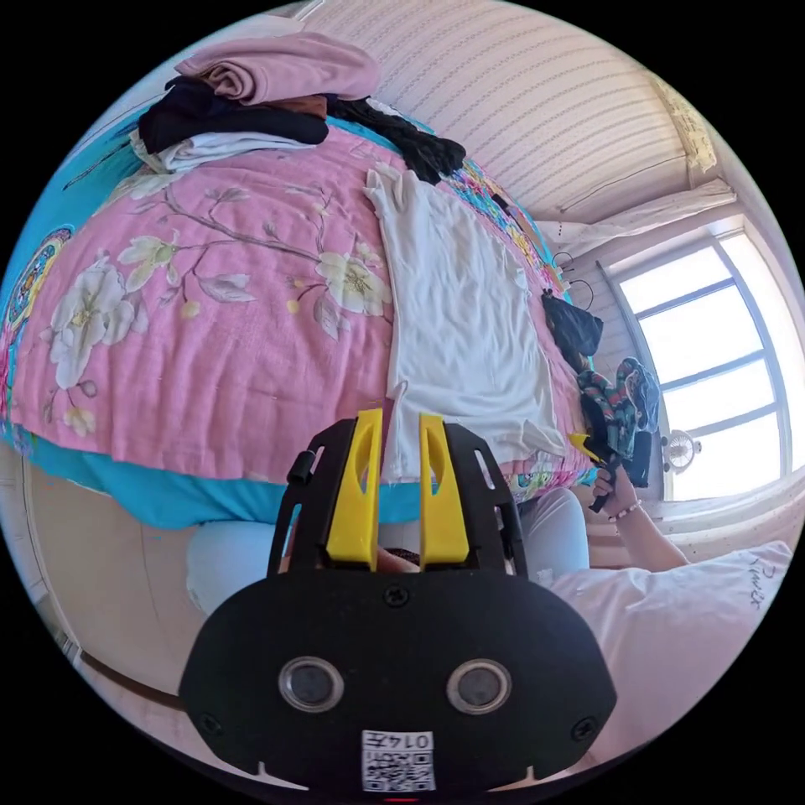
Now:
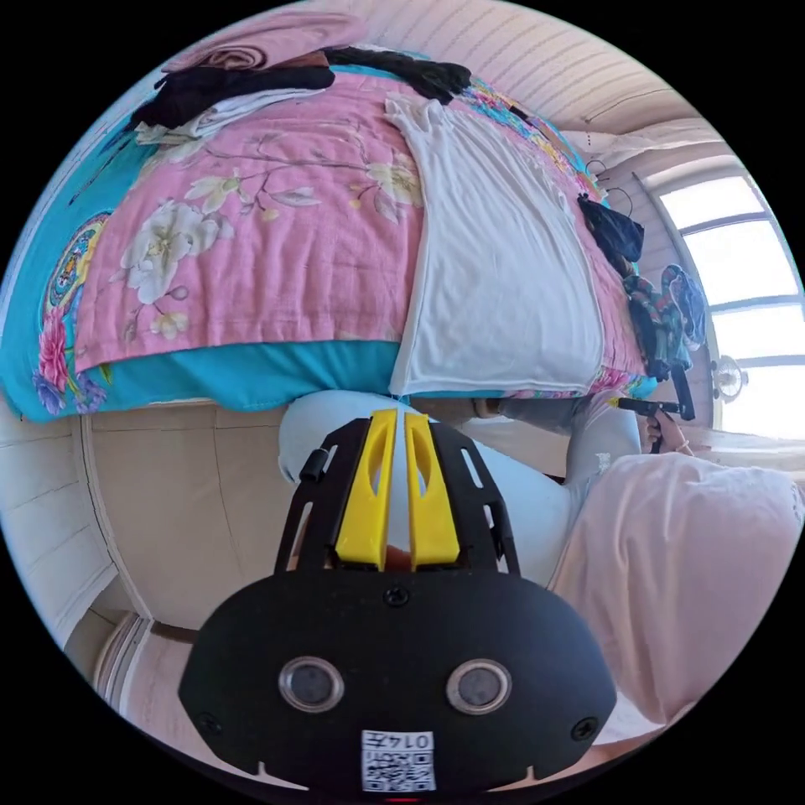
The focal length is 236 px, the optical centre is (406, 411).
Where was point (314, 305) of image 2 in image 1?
[220, 441]
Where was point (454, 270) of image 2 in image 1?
[393, 398]
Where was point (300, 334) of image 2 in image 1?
[204, 470]
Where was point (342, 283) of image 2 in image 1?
[255, 417]
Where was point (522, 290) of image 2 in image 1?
[470, 414]
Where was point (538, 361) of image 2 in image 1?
hidden
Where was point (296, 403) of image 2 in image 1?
[205, 529]
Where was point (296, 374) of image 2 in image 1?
[204, 501]
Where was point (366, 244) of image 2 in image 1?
[293, 366]
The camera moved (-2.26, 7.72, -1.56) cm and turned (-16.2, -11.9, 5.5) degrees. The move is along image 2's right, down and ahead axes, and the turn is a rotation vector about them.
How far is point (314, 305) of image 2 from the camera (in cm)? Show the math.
Same point in image 1: (220, 441)
Lens distortion: too large to triangulate
Depth by eye ≈ 17.7 cm
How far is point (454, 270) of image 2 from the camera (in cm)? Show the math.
Same point in image 1: (393, 398)
Lens distortion: too large to triangulate
Depth by eye ≈ 22.6 cm
